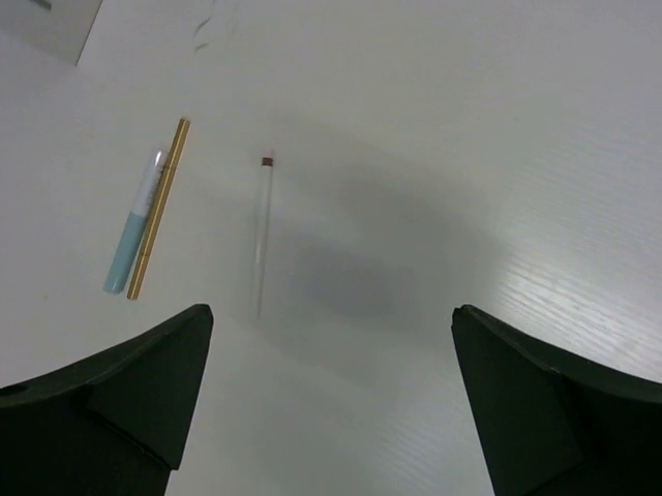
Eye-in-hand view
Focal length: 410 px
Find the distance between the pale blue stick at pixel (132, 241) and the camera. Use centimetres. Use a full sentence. The distance from the camera to the pale blue stick at pixel (132, 241) comes out to 32.9 cm.
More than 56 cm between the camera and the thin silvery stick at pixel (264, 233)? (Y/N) N
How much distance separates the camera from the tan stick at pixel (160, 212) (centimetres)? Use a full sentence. The camera depth at the tan stick at pixel (160, 212) is 32.7 cm.
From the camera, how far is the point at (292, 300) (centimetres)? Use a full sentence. The point at (292, 300) has a depth from the camera of 29.7 cm.
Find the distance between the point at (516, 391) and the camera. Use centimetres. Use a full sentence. Judging by eye, the point at (516, 391) is 9.7 cm from the camera.
